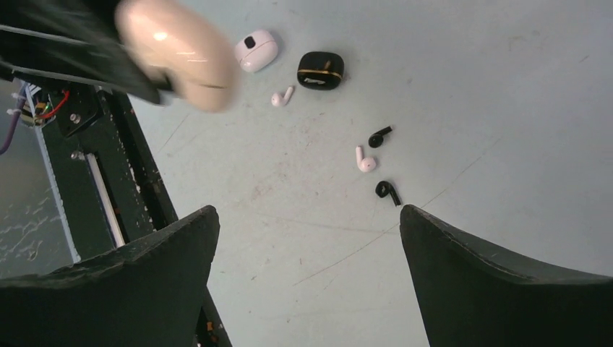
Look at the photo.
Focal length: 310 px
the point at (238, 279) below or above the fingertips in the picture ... below
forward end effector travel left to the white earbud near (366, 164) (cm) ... 14
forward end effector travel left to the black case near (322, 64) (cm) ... 24
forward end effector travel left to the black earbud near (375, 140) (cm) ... 16
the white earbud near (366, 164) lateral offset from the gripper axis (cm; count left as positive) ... -6
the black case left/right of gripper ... right
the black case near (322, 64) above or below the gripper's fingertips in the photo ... above
